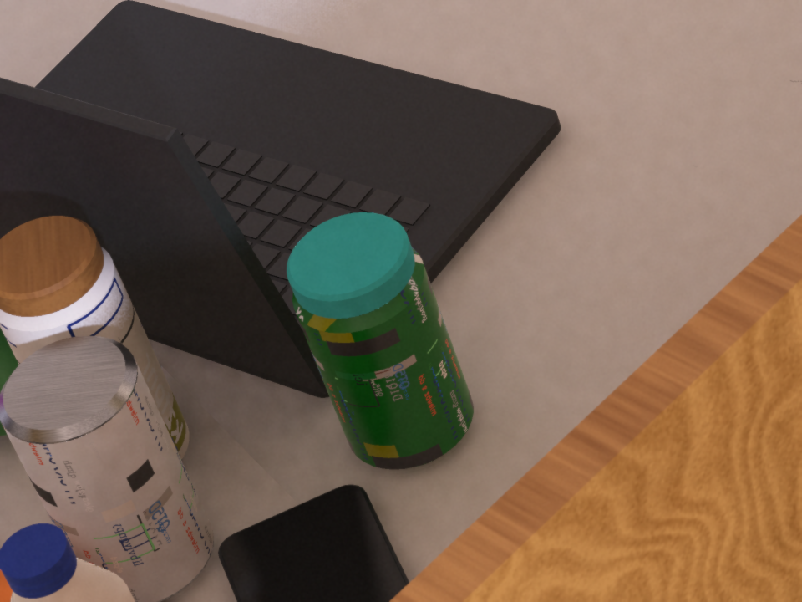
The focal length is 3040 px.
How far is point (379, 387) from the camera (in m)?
1.399
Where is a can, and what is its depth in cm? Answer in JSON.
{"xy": [107, 465], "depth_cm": 135.6}
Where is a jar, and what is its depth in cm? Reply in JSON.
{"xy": [379, 340], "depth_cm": 138.0}
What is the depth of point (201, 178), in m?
1.366
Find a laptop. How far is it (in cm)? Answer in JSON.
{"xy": [264, 161], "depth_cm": 161.6}
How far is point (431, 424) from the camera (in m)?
1.422
